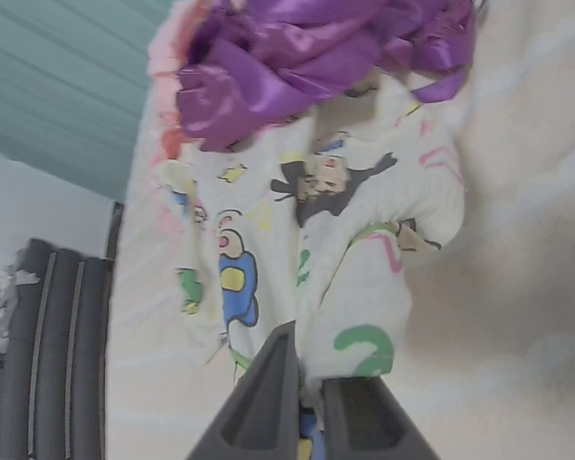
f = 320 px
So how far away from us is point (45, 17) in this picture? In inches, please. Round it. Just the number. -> 40
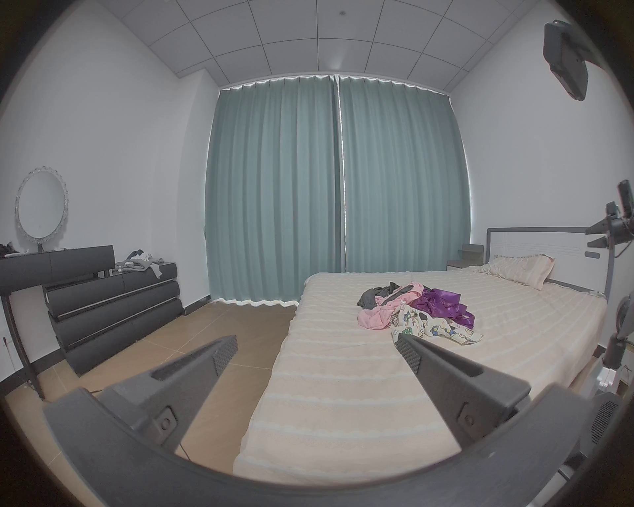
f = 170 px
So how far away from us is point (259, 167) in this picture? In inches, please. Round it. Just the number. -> 68
